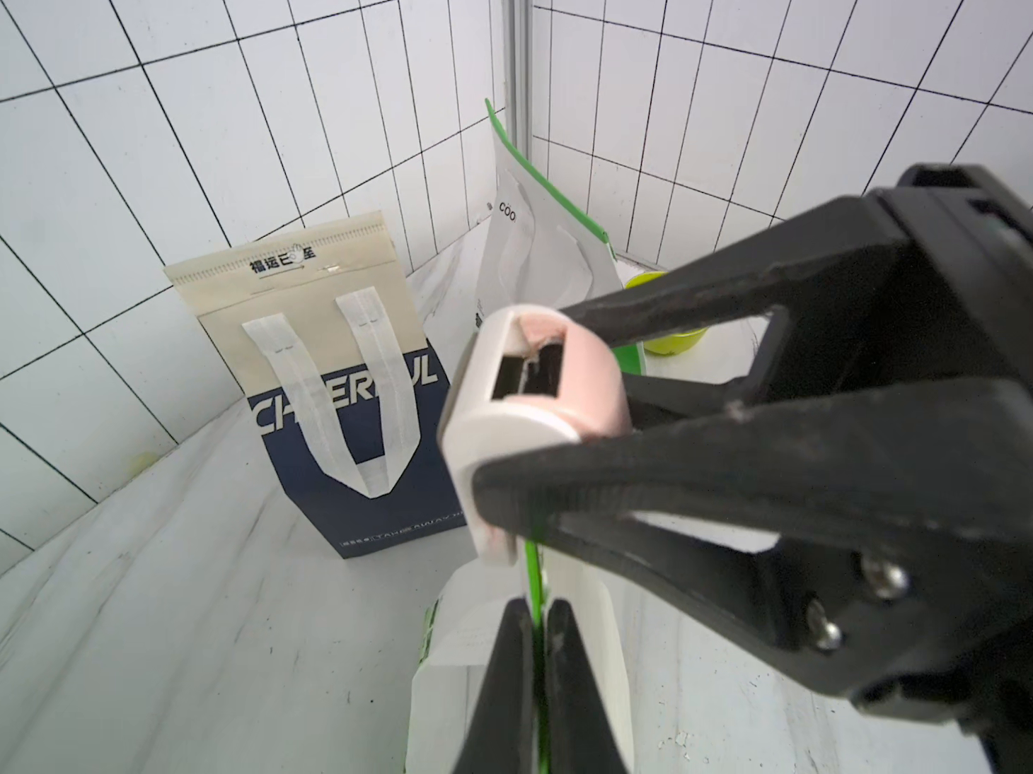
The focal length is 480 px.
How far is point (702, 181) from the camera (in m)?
0.657
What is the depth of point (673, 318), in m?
0.099
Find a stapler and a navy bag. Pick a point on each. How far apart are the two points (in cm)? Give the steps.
Stapler: pixel (528, 396), depth: about 8.7 cm
Navy bag: pixel (358, 441), depth: about 32.8 cm
Offset across the image: about 12.9 cm
Depth offset = 32.8 - 8.7 = 24.1 cm
Distance = sqrt(offset across the image^2 + depth offset^2) = sqrt(12.9^2 + 24.1^2) = 27.3 cm
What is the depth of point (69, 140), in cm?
34.7
